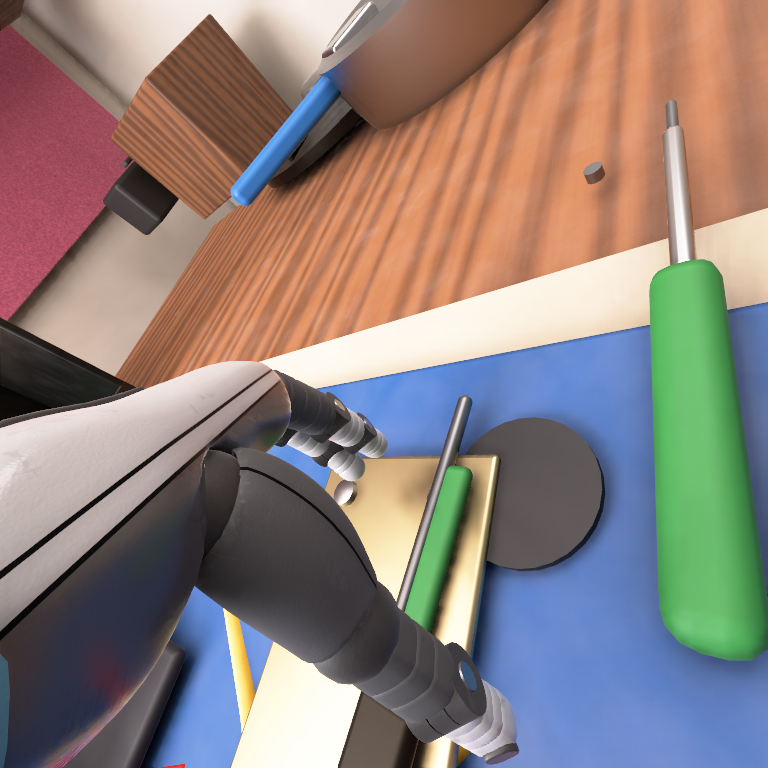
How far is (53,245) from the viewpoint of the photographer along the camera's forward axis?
1.62 meters

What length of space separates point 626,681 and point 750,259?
19.7cm

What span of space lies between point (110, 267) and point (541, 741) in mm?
2176

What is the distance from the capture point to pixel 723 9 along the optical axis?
0.32 meters

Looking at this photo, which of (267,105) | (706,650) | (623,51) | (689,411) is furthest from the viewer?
(267,105)

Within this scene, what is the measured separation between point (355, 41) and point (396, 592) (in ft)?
2.25

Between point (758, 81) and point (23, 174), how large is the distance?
7.052ft

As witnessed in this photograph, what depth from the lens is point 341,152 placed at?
0.82 m

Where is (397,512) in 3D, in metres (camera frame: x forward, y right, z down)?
(0.221, 0.007, 0.068)

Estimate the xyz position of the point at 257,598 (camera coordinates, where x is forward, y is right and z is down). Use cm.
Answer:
(7.9, -2.4, 4.0)

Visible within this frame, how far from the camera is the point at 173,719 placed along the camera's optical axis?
261 millimetres

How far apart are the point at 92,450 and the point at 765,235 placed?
282mm

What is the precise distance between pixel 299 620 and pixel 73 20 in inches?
98.82

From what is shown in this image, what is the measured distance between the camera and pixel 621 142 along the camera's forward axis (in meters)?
0.31

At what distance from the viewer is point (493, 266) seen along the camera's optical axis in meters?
0.33

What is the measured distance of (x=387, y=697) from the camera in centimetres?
9.7

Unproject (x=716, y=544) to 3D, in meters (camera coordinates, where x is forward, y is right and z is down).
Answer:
(0.122, 0.097, 0.047)

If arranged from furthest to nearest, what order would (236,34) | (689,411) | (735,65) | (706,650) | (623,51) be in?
(236,34) > (623,51) > (735,65) > (689,411) > (706,650)

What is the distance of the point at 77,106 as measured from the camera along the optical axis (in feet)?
5.71

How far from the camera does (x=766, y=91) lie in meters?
0.25

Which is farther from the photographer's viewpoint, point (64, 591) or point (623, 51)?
point (623, 51)

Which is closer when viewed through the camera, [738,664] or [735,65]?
[738,664]
